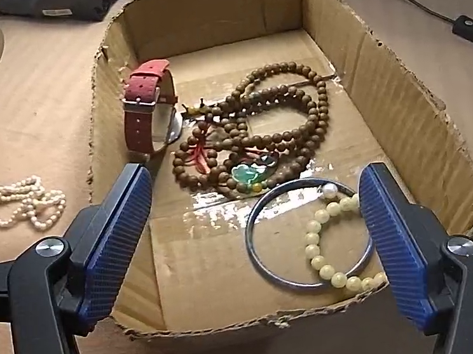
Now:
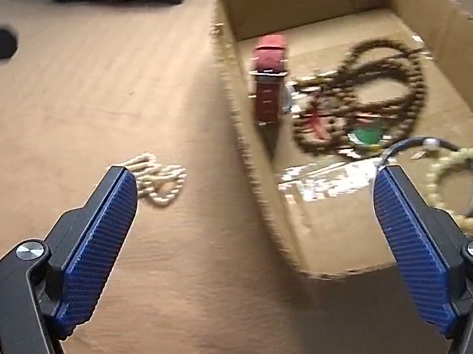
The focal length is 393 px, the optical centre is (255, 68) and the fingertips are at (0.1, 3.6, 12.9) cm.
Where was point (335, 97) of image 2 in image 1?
[223, 128]
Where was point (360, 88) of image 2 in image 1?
[255, 118]
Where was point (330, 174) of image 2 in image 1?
[205, 213]
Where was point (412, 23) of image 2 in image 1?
[324, 47]
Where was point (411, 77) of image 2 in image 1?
[312, 108]
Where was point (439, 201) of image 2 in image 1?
[316, 255]
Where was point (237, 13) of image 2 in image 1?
[137, 34]
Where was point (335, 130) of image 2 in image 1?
[215, 165]
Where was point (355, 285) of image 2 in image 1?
[207, 346]
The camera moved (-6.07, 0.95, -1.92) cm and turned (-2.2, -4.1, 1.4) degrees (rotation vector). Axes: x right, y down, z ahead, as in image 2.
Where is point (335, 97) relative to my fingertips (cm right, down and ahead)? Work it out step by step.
In image 1: (223, 128)
Lens distortion: small
With the camera's turn undone = (223, 128) rotated by (2.2, 4.1, -1.4) degrees = (253, 113)
Shift in x = 253 − 335 = -82 px
Pixels from centre = 253 − 255 = -2 px
Depth = (focal length × move right − pixels from centre × move ahead) ÷ shift = (393 × (-6.07) − (-2) × (-1.92)) ÷ (-82) = (-2385.51 − 3.84) ÷ (-82) = -2389.35 ÷ (-82) = 29.1 cm
Right of the camera = (x − centre x) × depth ÷ focal length = (335 − 255) × 29.1 ÷ 393 = 5.9 cm
Down from the camera = (y − centre y) × depth ÷ focal length = (97 − 68) × 29.1 ÷ 393 = 2.1 cm
From the fingertips = (right, down, depth) − fingertips = (5.9, 2.1, 29.1) − (0.1, 3.6, 12.9) = (5.8, -1.5, 16.2) cm
Would closing now pinch that exact spot? no
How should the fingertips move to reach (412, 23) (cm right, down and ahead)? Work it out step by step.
In image 1: (324, 47)
Lens distortion: too large to triangulate
Estimated depth ≈ 32.6 cm
Right of the camera ≈ 13.9 cm
Down from the camera ≈ -4.0 cm
From the fingertips = (right, down, depth) − fingertips = (13.9, -4.0, 32.6) − (0.1, 3.6, 12.9) = (13.8, -7.6, 19.7) cm
Would closing now pinch that exact spot? no
